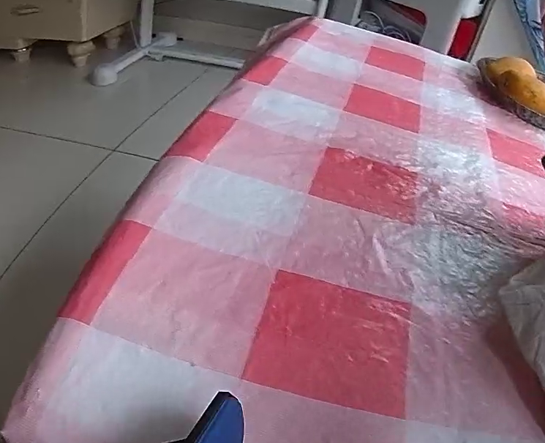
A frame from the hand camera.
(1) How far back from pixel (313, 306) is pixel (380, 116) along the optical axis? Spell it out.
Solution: Fourteen centimetres.
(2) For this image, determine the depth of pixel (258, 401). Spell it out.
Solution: Thirteen centimetres.
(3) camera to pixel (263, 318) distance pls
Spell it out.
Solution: Sixteen centimetres.
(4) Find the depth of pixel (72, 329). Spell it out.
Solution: Fourteen centimetres.
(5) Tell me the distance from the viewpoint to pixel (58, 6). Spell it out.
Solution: One hundred twenty-one centimetres.
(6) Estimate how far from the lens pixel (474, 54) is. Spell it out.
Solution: One hundred eleven centimetres.
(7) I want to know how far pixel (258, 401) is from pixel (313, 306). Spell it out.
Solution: Five centimetres.
